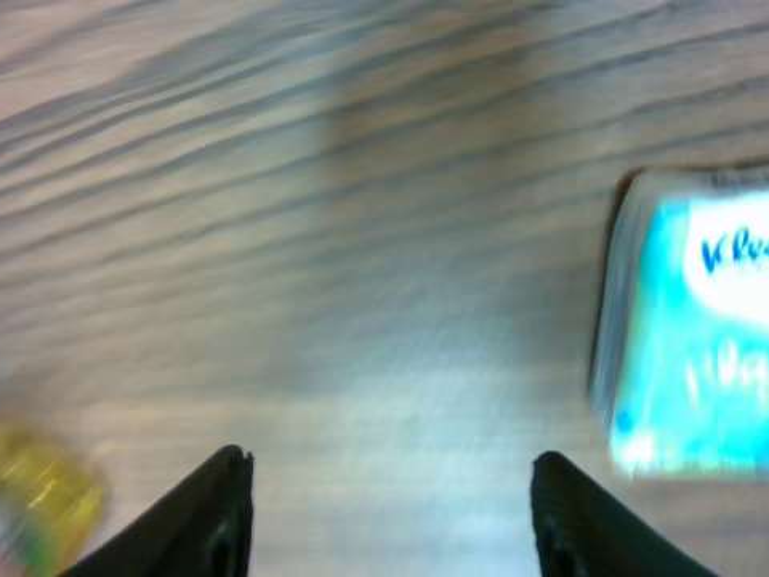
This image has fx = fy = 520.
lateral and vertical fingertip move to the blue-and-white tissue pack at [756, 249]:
2.8 inches to the right, 1.4 inches up
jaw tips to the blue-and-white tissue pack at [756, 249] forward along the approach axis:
1.0 inches
